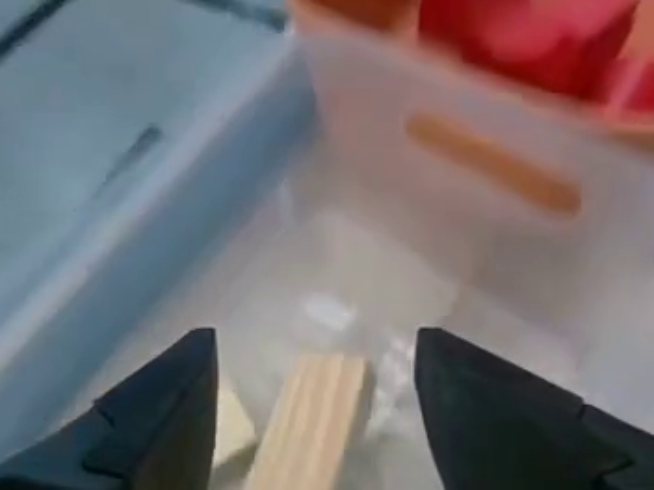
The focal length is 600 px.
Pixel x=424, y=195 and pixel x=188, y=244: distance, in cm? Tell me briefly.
Estimated: 9 cm.
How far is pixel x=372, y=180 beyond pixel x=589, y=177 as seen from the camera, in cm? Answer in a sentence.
Pixel x=372, y=180 is farther by 6 cm.
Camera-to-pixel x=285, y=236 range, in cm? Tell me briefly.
Maybe 23 cm.
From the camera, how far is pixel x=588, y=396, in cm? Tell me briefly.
Roughly 21 cm from the viewpoint.
